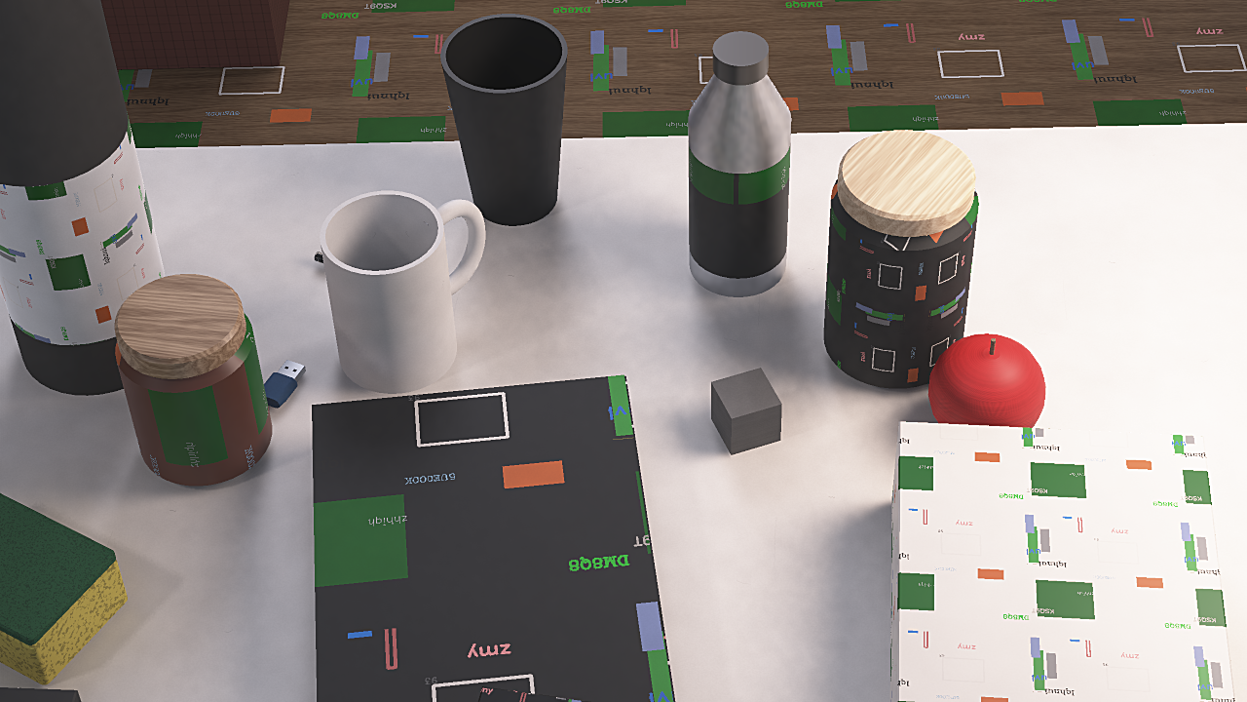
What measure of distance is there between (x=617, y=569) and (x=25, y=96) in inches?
14.68

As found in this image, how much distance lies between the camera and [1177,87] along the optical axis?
2.454 metres

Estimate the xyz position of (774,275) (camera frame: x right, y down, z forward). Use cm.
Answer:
(8.7, -4.3, 131.1)

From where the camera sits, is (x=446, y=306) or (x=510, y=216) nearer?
(x=446, y=306)

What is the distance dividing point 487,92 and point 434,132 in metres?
1.171

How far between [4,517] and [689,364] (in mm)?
378

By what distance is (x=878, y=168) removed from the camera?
1.191 metres

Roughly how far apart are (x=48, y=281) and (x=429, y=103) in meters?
1.284

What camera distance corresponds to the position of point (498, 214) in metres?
1.353

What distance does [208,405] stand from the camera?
3.846 feet

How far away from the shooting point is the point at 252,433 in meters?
1.209

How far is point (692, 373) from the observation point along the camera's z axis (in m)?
1.270

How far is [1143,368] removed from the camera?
1264 millimetres

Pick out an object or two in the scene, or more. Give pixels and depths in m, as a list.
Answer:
- bottle [738, 173]: 1.244 m
- jar [898, 256]: 1.179 m

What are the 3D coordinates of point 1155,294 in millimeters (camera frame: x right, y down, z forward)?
(305, -32, 1304)

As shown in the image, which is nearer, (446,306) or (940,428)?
(940,428)

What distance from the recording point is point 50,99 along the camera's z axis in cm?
112.5

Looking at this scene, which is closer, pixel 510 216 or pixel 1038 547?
pixel 1038 547
